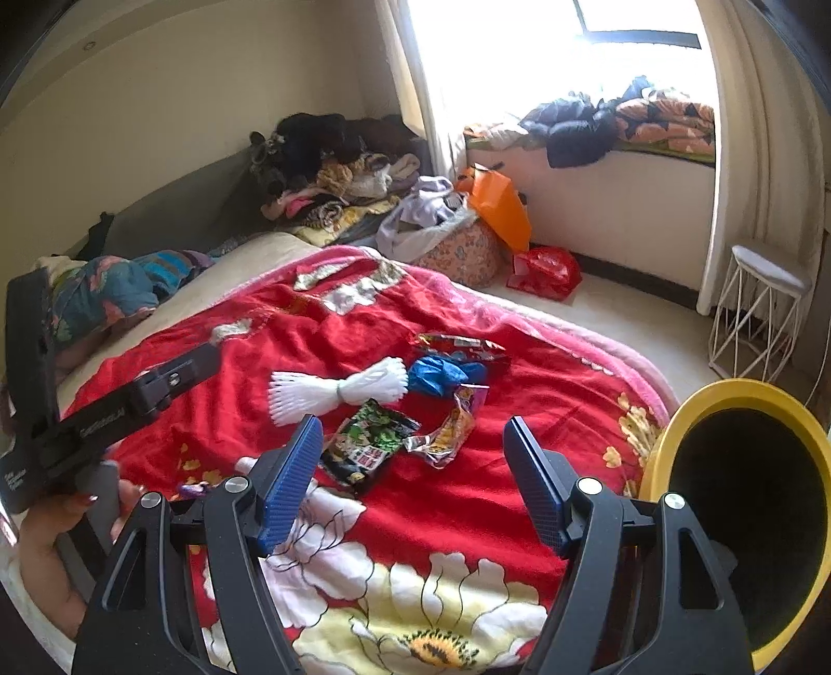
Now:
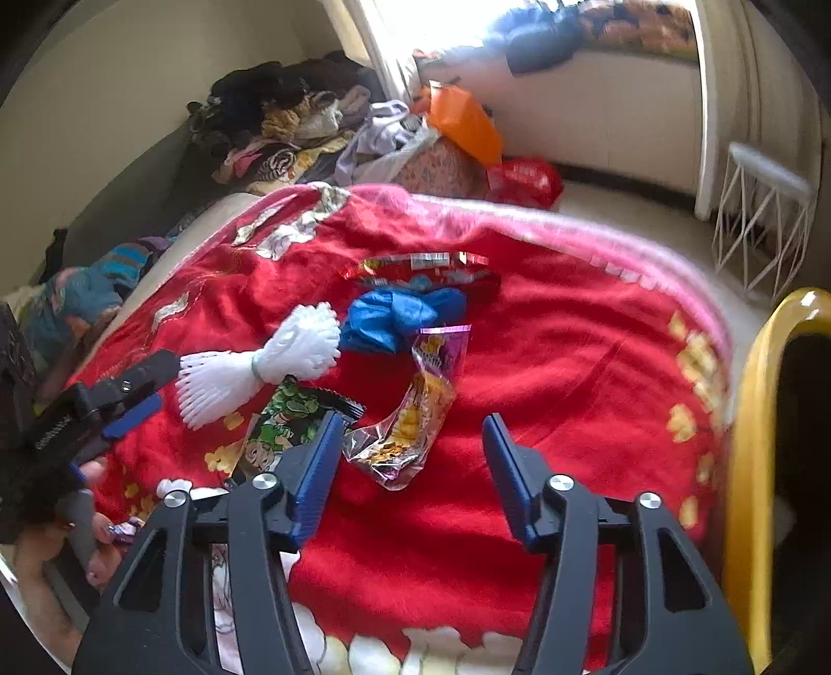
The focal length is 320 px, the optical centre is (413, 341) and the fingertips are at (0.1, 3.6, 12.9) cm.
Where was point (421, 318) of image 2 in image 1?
[459, 378]
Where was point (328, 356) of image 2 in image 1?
[400, 391]
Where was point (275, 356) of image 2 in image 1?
[362, 385]
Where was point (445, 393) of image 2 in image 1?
[469, 422]
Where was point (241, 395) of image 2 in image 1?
[323, 407]
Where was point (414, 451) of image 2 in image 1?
[449, 449]
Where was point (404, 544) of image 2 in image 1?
[436, 504]
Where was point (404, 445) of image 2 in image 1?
[443, 447]
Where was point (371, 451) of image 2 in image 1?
[422, 448]
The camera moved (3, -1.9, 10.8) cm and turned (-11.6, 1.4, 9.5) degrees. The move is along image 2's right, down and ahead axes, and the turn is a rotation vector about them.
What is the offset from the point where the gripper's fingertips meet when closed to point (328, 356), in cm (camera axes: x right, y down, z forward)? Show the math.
Match in image 1: (400, 391)
Lens distortion: small
Without the rotation = (400, 391) rotated by (11.6, -1.4, -9.5) degrees = (395, 328)
Disparity in x = 395 - 328 = 67 px
Pixels from centre = 395 - 413 = -18 px
Depth = (focal length × move right - pixels from centre × move ahead) / disparity = (320 × 3 - (-18) × 10.8) / 67 = (960 - (-194.4)) / 67 = 1154.4 / 67 = 17.2 cm
Right of the camera = (x - centre x) × depth / focal length = (328 - 413) × 17.2 / 320 = -4.6 cm
Down from the camera = (y - centre y) × depth / focal length = (356 - 341) × 17.2 / 320 = 0.8 cm
From the fingertips = (right, down, depth) - fingertips = (-4.6, 0.8, 17.2) - (0.1, 3.6, 12.9) = (-4.7, -2.8, 4.3) cm
Would closing now pinch that exact spot? no
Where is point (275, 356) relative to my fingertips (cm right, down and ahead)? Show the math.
Match in image 1: (362, 385)
Lens distortion: too large to triangulate
Estimated depth ≈ 16.7 cm
Right of the camera ≈ -7.7 cm
Down from the camera ≈ 0.8 cm
From the fingertips = (right, down, depth) - fingertips = (-7.7, 0.8, 16.7) - (0.1, 3.6, 12.9) = (-7.8, -2.8, 3.8) cm
Would closing now pinch that exact spot? no
